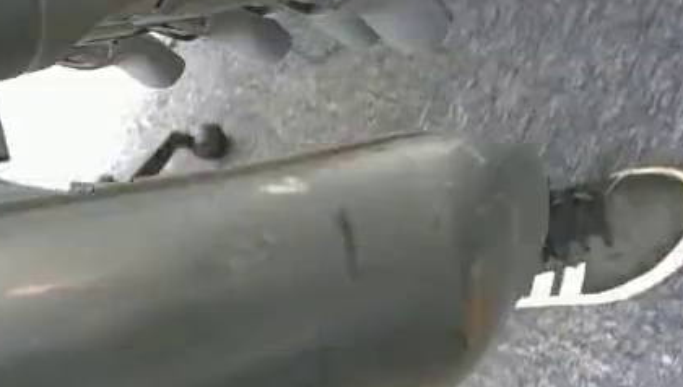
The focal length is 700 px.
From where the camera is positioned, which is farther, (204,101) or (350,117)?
(204,101)

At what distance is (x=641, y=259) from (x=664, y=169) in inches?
2.82

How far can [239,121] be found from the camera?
100.4 cm

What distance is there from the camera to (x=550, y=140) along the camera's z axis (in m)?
0.667

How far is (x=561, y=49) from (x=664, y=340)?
28.5cm

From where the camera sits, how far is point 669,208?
1.800 ft

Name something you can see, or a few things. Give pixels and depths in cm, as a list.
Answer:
- shoe [618,238]: 56.1 cm

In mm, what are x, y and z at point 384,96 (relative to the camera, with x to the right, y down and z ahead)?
(47, -113, 829)

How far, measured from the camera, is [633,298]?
57.9 cm

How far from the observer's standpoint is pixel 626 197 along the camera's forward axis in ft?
1.861

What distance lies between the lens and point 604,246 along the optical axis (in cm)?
56.3

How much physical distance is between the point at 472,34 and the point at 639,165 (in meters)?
0.243

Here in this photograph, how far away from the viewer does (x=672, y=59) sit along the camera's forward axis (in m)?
0.613

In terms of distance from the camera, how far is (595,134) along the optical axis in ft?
2.096

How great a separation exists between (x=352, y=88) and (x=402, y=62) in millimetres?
76

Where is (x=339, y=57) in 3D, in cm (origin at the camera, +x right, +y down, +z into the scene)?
(-0.6, -17.6, 90.9)
